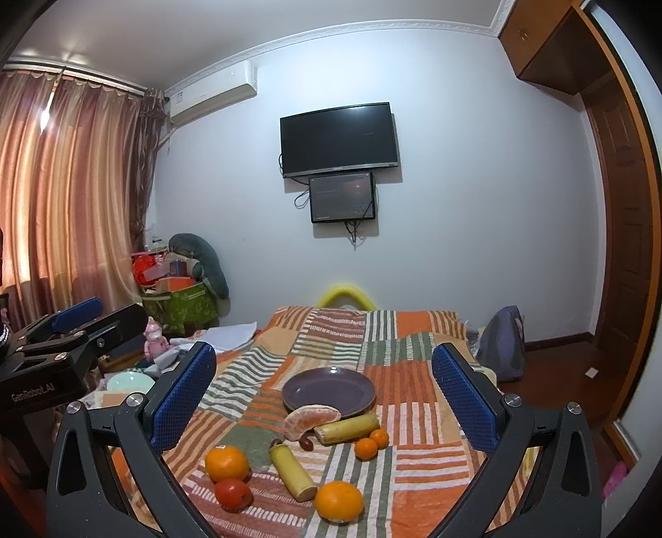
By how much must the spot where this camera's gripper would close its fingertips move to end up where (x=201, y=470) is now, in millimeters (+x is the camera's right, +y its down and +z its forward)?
(-190, 268, 145)

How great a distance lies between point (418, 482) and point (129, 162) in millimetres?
2526

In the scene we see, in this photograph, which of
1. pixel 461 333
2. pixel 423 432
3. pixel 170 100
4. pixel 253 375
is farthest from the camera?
pixel 170 100

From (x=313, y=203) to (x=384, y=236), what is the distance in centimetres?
48.1

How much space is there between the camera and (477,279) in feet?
4.63

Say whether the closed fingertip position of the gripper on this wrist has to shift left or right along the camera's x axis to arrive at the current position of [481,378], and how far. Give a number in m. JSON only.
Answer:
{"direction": "right", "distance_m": 0.062}

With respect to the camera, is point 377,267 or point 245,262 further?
point 245,262

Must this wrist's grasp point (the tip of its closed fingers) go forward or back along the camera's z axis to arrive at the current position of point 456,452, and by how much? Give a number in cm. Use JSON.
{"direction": "forward", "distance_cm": 16.5}

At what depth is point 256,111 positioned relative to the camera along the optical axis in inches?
61.76

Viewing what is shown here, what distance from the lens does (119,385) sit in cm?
61.1

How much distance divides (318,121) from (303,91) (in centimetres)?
33.5

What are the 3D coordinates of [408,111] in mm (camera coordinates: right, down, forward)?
(541, -1040, 1328)

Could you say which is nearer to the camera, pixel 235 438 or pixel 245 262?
pixel 235 438

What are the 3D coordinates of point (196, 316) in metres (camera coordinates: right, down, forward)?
(-0.891, 0.299, 1.625)

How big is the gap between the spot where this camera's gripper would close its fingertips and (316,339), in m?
0.66

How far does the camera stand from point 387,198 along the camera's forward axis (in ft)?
4.84

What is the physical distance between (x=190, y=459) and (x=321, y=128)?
1.66m

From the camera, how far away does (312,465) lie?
0.31 metres

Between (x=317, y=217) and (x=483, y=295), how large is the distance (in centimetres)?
117.0

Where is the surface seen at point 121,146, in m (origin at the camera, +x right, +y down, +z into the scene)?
(-1.675, -1.057, 1.423)

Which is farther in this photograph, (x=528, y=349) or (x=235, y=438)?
(x=528, y=349)

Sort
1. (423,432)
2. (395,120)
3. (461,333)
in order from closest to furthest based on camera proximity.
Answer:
(423,432) → (461,333) → (395,120)

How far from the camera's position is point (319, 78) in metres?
1.41

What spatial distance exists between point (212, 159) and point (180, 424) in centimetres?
207.2

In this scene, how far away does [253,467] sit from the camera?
0.991ft

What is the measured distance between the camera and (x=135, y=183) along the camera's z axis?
1642mm

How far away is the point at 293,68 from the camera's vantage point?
1436 mm
